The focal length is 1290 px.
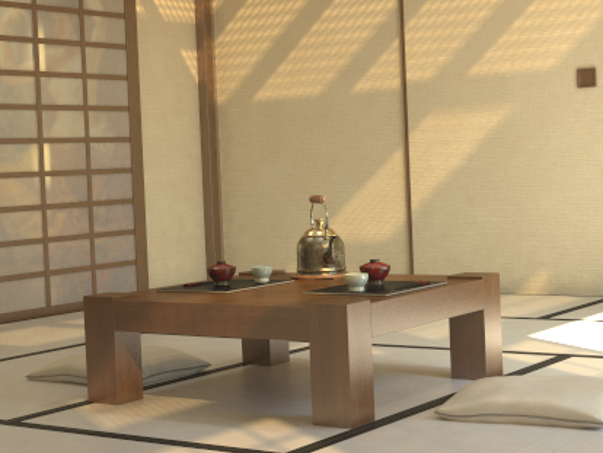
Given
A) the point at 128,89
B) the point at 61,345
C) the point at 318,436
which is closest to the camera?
the point at 318,436

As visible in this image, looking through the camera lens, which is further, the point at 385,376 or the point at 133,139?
the point at 133,139

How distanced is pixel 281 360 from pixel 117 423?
1.19 meters

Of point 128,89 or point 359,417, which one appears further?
point 128,89

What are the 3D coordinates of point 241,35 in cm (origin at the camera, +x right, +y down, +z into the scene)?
(-38, -121, 816)

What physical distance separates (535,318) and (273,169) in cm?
252

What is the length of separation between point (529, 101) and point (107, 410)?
380 cm

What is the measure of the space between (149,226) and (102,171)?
2.08ft

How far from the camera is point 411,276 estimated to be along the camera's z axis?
459cm

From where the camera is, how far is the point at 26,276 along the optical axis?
6.80 meters

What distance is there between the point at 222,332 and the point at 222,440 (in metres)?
0.43

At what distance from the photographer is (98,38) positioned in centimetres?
730

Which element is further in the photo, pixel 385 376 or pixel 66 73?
pixel 66 73

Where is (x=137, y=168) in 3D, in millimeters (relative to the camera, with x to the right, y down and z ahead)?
(-966, -344, 7560)

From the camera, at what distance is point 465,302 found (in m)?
4.25

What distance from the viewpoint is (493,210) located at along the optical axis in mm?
7279

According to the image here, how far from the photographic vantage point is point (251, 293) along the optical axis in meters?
4.16

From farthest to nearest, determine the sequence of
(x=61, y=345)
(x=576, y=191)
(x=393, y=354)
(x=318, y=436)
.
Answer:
(x=576, y=191)
(x=61, y=345)
(x=393, y=354)
(x=318, y=436)

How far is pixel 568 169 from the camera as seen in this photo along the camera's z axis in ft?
23.1

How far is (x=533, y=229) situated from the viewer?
7157mm

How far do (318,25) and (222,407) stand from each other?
4215mm

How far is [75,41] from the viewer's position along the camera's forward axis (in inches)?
280

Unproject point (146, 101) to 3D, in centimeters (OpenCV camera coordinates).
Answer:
(-94, -76, 780)
